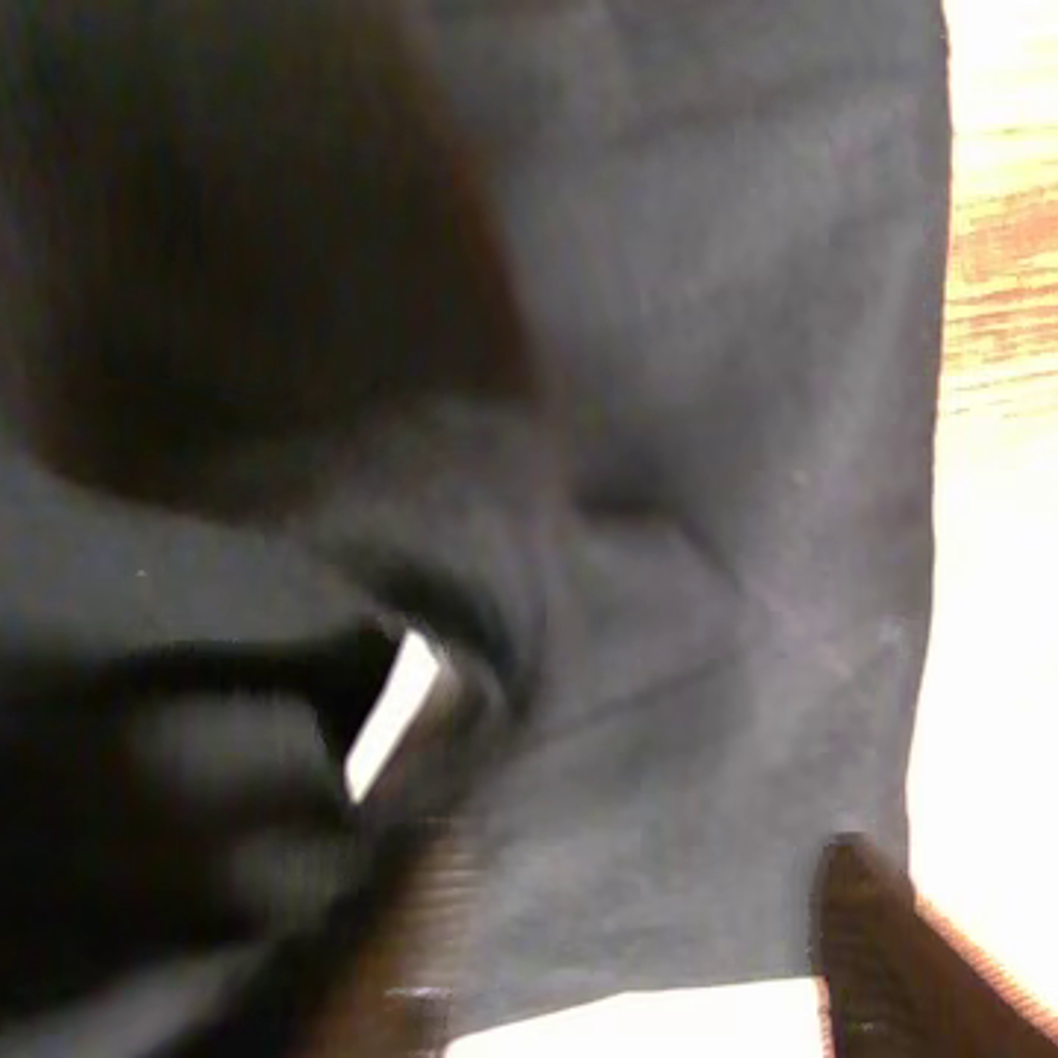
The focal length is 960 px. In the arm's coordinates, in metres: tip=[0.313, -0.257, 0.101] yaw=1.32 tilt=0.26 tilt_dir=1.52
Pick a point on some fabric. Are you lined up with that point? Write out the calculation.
Fabric: at (48, 606)
Going straight down, the gripper lands at: (512, 505)
Gap right in the picture ≈ -0.082 m
Gap up in the picture ≈ -0.010 m
Picture right, in the arm's axes = (cos(yaw), sin(yaw)) = (cos(1.32), sin(1.32)) = (0.248, 0.969)
Picture up, in the arm's axes = (-sin(yaw), cos(yaw)) = (-0.969, 0.248)
Move = gap right * picture right + gap up * picture up = -0.082 * (0.248, 0.969) + (-0.010) * (-0.969, 0.248) = (-0.011, -0.082) m
Goal = tip + move = (0.313, -0.257) + (-0.011, -0.082) = (0.302, -0.339) m
Length of the move = sqrt((-0.011)^2 + (-0.082)^2) = 0.083 m
Lined up (within 0.02 m)? 0.083 >= 0.02, so no
